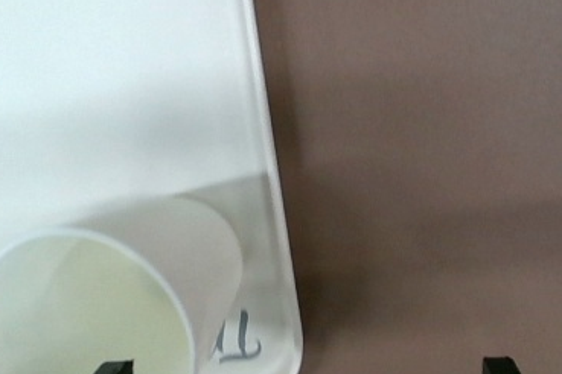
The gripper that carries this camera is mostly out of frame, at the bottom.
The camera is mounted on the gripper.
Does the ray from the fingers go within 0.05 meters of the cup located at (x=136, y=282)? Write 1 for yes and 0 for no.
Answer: 0
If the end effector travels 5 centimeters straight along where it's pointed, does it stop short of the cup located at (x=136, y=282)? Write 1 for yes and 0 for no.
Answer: 1
